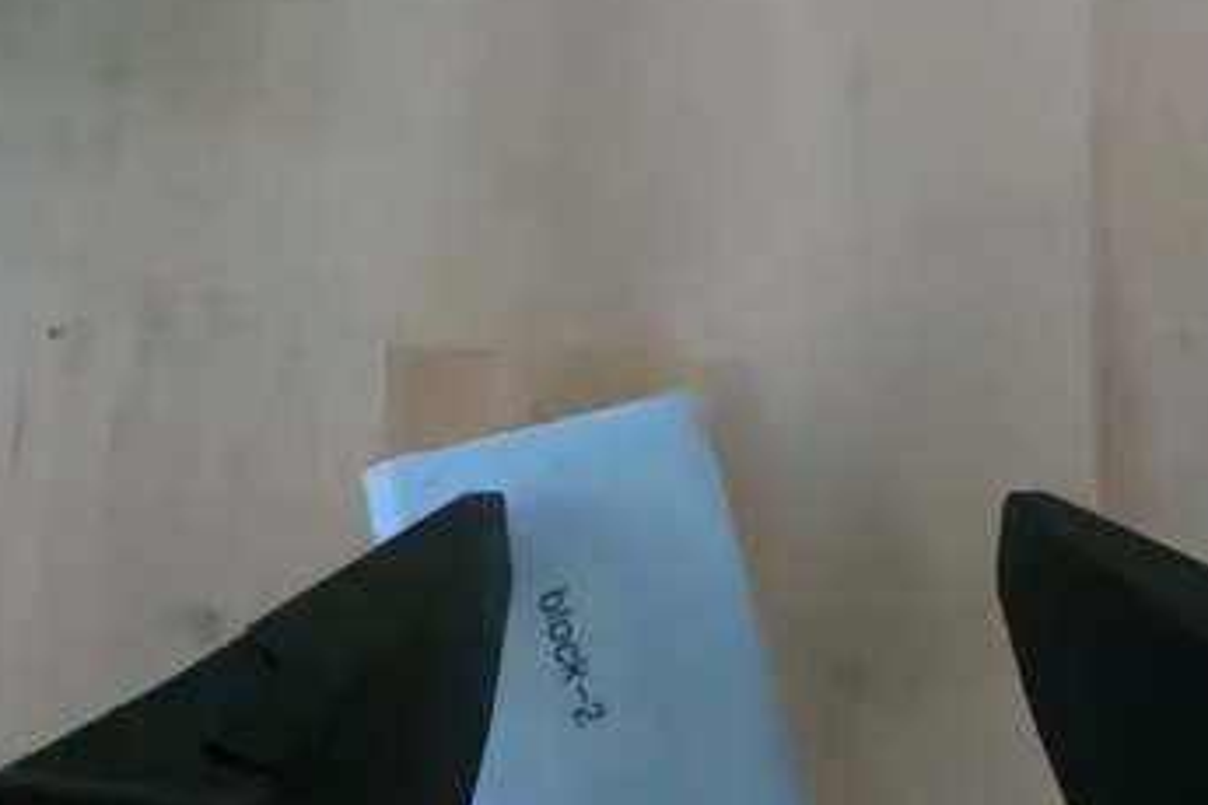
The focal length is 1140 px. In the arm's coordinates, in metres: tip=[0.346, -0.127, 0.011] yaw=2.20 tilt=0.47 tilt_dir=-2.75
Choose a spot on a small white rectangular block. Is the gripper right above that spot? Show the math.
Small white rectangular block: at (593, 712)
Where the gripper would land: (759, 532)
Gap right in the picture ~ -0.016 m
Gap up in the picture ~ -0.017 m
Picture right, in the arm's axes = (cos(yaw), sin(yaw)) = (cos(2.20), sin(2.20)) = (-0.589, 0.808)
Picture up, in the arm's axes = (-sin(yaw), cos(yaw)) = (-0.808, -0.589)
Move = gap right * picture right + gap up * picture up = -0.016 * (-0.589, 0.808) + (-0.017) * (-0.808, -0.589) = (0.023, -0.003) m
Target = tip + move = (0.346, -0.127) + (0.023, -0.003) = (0.369, -0.130) m
Distance to move = sqrt(0.023**2 + (-0.003)**2) = 0.023 m
Lined up (within 0.02 m)? 0.023 >= 0.02, so no
